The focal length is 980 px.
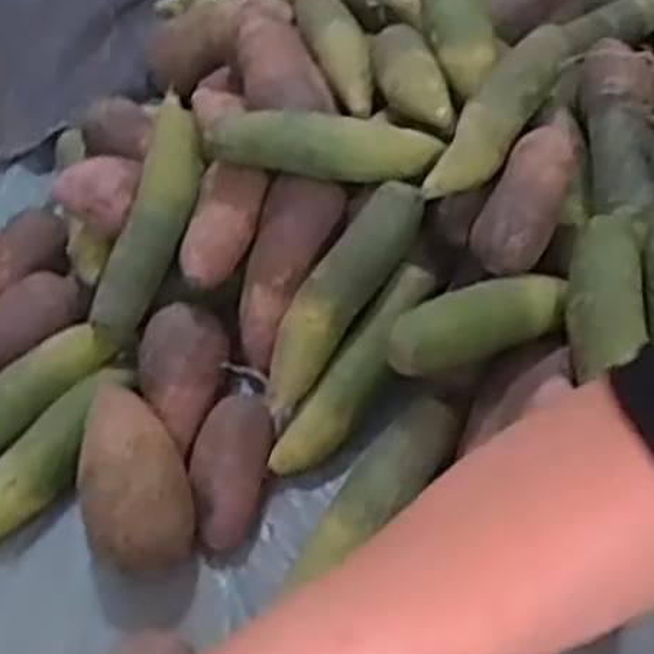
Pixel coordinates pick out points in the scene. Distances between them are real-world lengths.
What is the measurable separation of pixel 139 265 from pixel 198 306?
6.5cm

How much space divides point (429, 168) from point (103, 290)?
0.30 m

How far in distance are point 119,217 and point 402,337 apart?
0.32m

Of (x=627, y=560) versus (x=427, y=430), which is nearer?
(x=627, y=560)

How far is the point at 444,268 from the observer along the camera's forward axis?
89.6 cm

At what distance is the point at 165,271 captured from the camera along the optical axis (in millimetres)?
860

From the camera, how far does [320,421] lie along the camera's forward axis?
81.8cm

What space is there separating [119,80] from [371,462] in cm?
63.9

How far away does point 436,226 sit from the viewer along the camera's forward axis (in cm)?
88.5

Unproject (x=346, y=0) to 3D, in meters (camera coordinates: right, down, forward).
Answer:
(0.022, -0.362, 1.082)

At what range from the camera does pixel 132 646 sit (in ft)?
2.33

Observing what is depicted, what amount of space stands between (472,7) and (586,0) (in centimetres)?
22.3

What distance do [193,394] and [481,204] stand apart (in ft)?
0.95

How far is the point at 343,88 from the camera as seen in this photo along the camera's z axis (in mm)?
957

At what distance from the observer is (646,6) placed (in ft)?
3.59

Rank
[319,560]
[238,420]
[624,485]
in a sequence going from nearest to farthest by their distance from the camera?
[624,485]
[319,560]
[238,420]

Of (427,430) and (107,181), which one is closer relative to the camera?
(427,430)

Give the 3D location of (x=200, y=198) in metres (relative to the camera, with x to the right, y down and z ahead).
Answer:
(-0.114, -0.115, 0.882)

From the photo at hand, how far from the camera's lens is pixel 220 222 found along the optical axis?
864 mm

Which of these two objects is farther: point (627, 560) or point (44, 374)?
point (44, 374)

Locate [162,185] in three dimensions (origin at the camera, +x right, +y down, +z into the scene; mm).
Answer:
(-142, -122, 848)

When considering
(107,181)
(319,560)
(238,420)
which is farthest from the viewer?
(107,181)

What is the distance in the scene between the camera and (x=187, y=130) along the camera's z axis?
0.88m
